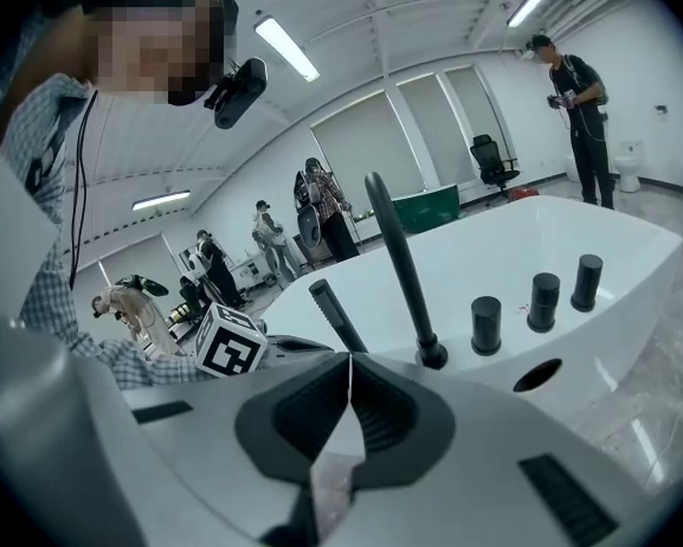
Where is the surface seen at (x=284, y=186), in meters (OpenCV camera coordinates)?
(-1.164, -1.748, 3.288)

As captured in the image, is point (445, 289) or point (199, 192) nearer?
point (445, 289)

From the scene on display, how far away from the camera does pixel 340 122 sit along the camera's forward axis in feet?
8.713

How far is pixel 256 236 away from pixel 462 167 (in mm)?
3894

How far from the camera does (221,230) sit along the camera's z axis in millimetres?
4022

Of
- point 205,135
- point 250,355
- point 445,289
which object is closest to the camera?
point 250,355

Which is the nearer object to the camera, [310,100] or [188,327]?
[310,100]

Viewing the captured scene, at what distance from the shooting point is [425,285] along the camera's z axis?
0.463 m

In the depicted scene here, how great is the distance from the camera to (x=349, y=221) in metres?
3.453

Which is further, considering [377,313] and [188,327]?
[188,327]

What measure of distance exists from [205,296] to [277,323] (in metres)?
3.211

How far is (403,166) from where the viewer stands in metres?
2.821

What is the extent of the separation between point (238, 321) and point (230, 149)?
3.927m

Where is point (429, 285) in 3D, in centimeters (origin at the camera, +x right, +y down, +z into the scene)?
(24.0, 3.6, 45.7)

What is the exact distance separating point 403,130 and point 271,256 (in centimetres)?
330.1

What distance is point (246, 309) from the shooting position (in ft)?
9.730

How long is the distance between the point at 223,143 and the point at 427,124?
11.838ft

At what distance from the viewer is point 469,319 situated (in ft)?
0.961

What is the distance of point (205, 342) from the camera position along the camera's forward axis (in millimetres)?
162

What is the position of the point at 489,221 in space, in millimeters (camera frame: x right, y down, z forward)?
(609, -206, 582)

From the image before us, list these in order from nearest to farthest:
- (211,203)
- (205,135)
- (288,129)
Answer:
(205,135) → (288,129) → (211,203)

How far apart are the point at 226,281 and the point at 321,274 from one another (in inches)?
109.43

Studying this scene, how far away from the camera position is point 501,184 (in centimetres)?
199.1
